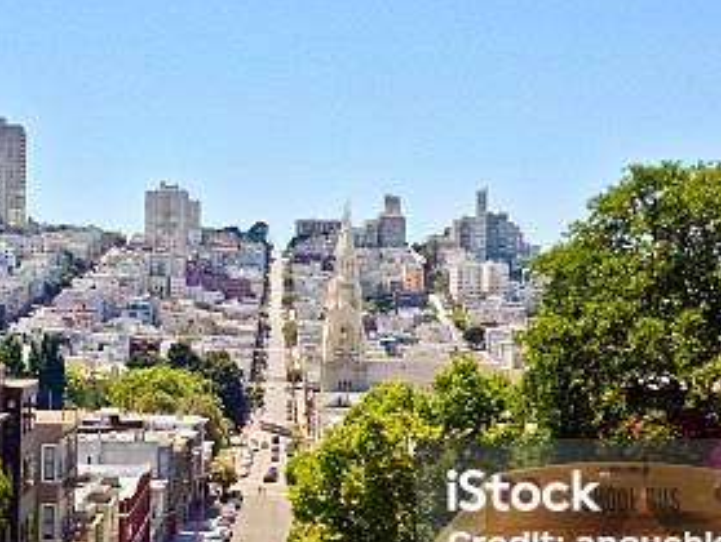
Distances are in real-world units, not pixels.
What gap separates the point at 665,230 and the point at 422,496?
19.9 meters

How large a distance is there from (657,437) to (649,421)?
0.88 meters

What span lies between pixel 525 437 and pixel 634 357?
5.86 meters

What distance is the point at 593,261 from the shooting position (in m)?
48.8

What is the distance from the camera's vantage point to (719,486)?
1692cm

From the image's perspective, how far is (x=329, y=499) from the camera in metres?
67.9

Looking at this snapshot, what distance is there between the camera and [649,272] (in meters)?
47.9

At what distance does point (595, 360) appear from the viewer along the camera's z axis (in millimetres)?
46968

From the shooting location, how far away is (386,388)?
72972 mm

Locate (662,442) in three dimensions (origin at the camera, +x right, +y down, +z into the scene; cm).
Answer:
(713, 406, 4451)

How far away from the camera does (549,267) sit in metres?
49.5

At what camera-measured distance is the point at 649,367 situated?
4655 centimetres

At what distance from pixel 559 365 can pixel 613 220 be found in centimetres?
447

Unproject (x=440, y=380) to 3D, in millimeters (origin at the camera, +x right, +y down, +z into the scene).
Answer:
(2785, 3831, 65375)

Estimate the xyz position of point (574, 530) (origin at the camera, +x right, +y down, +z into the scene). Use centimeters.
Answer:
(189, 229, 1657)

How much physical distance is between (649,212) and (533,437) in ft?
21.9

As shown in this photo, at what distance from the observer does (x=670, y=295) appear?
4807 cm
